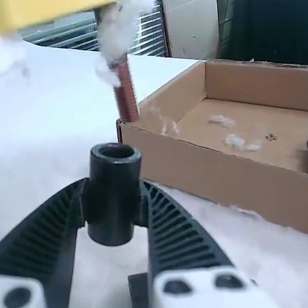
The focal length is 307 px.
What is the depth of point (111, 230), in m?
0.124
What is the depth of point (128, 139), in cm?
21.2
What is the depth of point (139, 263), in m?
0.168
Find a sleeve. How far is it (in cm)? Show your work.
Position in the image: (114, 166)
Opposite edges: (108, 246), (117, 143)
Apparent size = sqrt((117 - 108)^2 + (246 - 143)^2) = 103 px
Physical size: about 4.3 cm
Distance from the camera = focal length * physical size / apparent size = 307 * 4.3 / 103 = 12.8 cm
